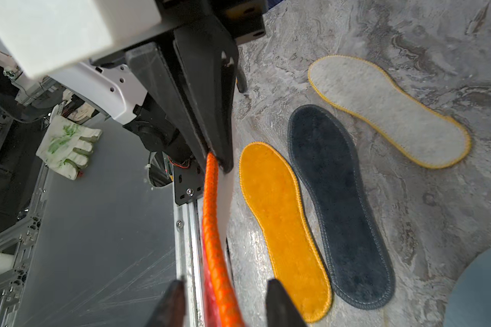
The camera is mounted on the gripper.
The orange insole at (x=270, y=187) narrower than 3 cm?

no

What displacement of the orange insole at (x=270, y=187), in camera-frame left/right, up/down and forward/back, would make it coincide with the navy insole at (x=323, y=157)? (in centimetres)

7.0 cm to the right / 4.1 cm up / 1.9 cm back

